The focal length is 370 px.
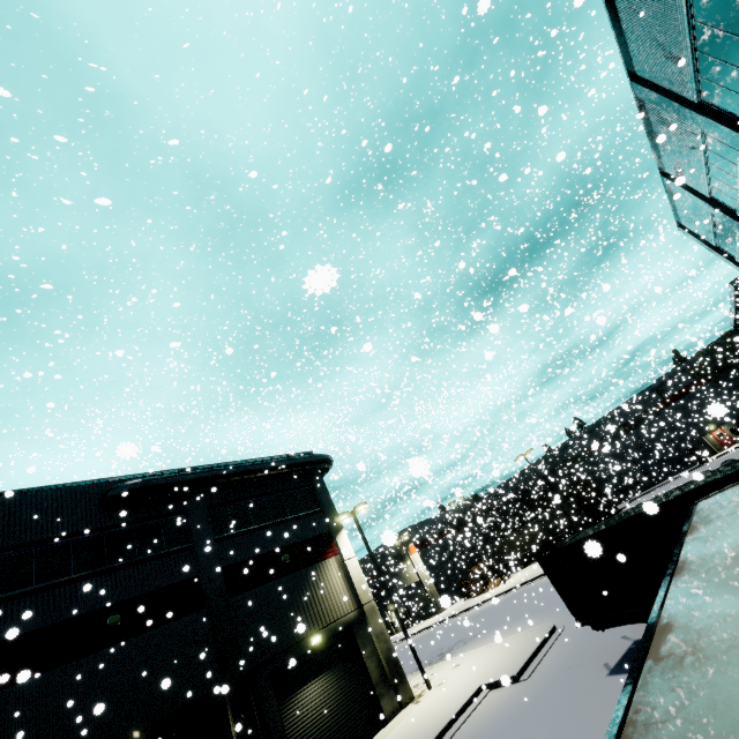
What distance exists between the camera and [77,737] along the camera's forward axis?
1240 centimetres

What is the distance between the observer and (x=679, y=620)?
2432 millimetres

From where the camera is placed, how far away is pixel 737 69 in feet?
31.8

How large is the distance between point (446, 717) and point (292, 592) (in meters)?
8.80

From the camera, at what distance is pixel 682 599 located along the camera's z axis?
2.69 metres

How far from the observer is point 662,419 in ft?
166

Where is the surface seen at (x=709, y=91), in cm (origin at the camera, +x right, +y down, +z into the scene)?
(1038, -847, 1127)

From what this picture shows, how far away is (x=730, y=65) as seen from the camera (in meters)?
9.69

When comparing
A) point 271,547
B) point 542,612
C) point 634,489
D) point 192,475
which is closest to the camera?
point 192,475

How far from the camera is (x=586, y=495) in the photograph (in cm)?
4675

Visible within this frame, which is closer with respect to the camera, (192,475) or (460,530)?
(192,475)

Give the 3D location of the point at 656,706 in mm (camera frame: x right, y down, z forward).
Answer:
(1376, 1615, 1772)

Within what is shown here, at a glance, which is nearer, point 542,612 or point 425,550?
point 542,612

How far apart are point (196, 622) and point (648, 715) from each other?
64.2ft

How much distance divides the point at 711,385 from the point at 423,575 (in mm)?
45077

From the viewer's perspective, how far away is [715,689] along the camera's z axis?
1.66m

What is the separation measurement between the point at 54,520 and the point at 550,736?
19.7m

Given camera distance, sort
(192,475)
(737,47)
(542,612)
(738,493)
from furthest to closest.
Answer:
(542,612) → (192,475) → (737,47) → (738,493)

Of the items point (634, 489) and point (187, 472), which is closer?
point (187, 472)

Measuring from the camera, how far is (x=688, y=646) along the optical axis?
2098 mm

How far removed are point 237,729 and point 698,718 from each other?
9855 millimetres

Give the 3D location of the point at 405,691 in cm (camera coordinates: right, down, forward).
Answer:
(190, 1678, 1928)

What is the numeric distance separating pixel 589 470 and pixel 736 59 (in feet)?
190
